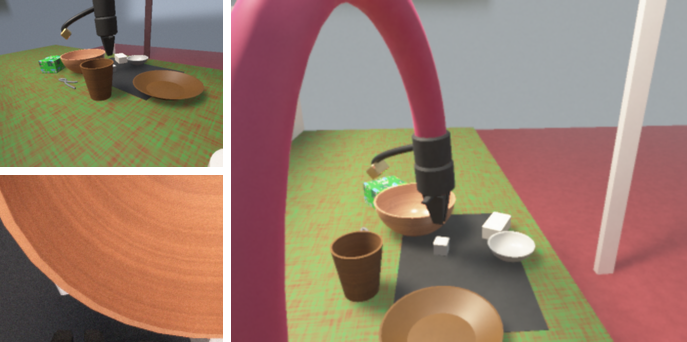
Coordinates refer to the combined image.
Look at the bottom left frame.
The surface at <5, 284> lies at roughly twenty-one centimetres from the camera.
The bowl at <206, 189> lies at roughly sixteen centimetres from the camera.
Seen from the camera, the surface at <94, 222> lies at a depth of thirteen centimetres.
The estimated depth of the surface at <212, 304> from the camera is fifteen centimetres.
Relative to the camera, the surface at <158, 221> sits at a depth of fifteen centimetres.
